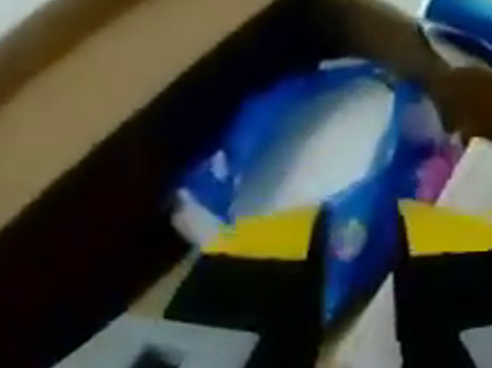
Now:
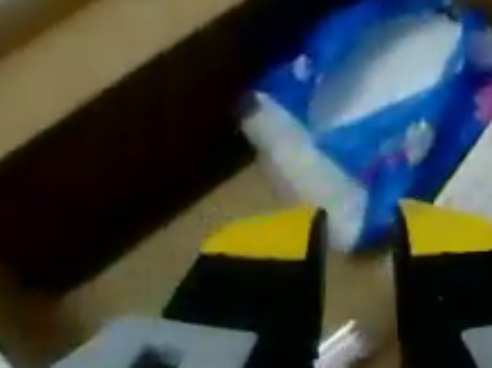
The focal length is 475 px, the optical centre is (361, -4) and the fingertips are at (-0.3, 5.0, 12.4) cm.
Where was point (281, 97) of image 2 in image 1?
[203, 197]
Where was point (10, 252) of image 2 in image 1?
out of view
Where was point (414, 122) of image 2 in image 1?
[344, 219]
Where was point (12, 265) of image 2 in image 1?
out of view
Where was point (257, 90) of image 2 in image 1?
[182, 186]
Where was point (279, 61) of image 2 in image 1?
[200, 155]
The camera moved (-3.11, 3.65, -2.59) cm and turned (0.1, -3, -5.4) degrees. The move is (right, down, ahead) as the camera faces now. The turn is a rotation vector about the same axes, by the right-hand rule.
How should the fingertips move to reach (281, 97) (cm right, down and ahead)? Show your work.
In image 1: (203, 197)
Lens distortion: too large to triangulate
Depth ≈ 22.4 cm
Right of the camera = (x − centre x) × depth ÷ focal length = (281 − 361) × 22.4 ÷ 475 = -3.8 cm
Down from the camera = (y − centre y) × depth ÷ focal length = (97 − (-4)) × 22.4 ÷ 475 = 4.8 cm
Offset = (right, down, depth) − fingertips = (-3.8, 4.8, 22.4) − (-0.3, 5.0, 12.4) = (-3.5, -0.2, 10.0) cm
If I closed now, would that point be between the fingertips? no
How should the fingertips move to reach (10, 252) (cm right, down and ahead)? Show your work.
In image 1: out of view, so can't triangulate
Depth ≈ 15.5 cm
Right of the camera ≈ -16.8 cm
Down from the camera ≈ 12.3 cm
Offset = (right, down, depth) − fingertips = (-16.8, 12.3, 15.5) − (-0.3, 5.0, 12.4) = (-16.5, 7.3, 3.1) cm
If I closed now, would that point be between the fingertips? no
